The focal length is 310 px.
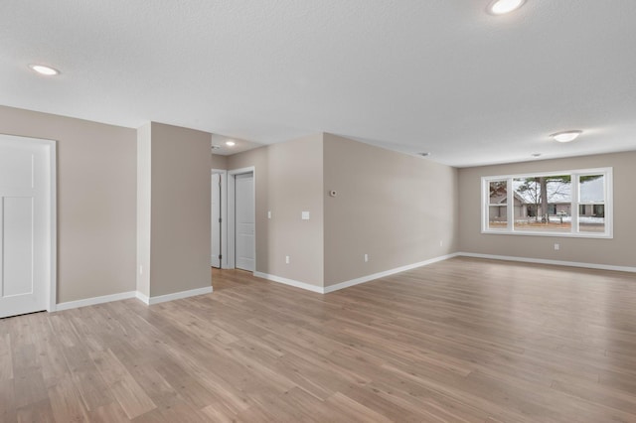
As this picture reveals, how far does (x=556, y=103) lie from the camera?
138 inches

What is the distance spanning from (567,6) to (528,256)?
7.31 m

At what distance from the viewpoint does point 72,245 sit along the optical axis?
4.05 m

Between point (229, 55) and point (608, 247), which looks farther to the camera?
point (608, 247)

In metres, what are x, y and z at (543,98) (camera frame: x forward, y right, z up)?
(3.37, 2.45, 1.23)

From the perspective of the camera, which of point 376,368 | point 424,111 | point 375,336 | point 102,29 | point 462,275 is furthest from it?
point 462,275

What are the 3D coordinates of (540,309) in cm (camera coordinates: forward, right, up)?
(395, 284, -125)

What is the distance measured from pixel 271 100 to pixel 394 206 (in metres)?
3.69

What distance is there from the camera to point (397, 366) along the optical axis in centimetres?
252

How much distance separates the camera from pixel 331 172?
16.2 feet

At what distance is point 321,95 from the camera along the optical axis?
3.29m

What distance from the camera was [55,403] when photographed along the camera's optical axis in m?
2.04

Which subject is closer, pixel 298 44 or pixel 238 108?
pixel 298 44

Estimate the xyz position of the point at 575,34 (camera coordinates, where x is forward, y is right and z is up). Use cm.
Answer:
(212, 177, 122)

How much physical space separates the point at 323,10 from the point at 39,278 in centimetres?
460

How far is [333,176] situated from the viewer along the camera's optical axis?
16.3 feet

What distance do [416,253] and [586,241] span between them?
3.76 meters

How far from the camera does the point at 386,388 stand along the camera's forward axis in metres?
2.21

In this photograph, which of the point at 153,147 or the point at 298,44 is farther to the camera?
the point at 153,147

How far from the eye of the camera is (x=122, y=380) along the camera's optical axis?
7.59 ft

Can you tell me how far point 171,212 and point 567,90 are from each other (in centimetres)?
495

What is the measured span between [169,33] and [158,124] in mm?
2451

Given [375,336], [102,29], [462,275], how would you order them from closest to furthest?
[102,29], [375,336], [462,275]
